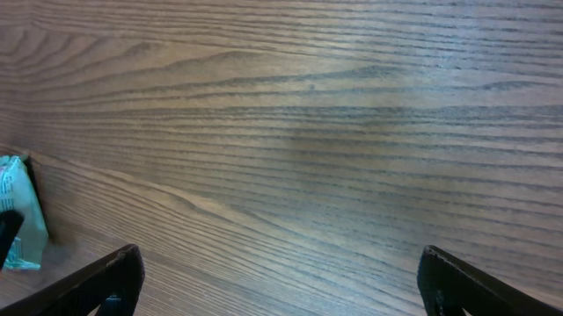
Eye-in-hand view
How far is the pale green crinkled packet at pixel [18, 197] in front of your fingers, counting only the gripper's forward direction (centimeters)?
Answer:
It's 18.0 centimeters.
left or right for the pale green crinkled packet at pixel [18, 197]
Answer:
left
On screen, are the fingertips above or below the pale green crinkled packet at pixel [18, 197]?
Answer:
The fingertips appear below the pale green crinkled packet at pixel [18, 197] in the image.
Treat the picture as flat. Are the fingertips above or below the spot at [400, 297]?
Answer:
In the picture, the fingertips are above the spot at [400, 297].
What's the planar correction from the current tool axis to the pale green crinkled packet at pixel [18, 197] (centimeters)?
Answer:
Shift 27.6 centimeters left and 9.3 centimeters down.
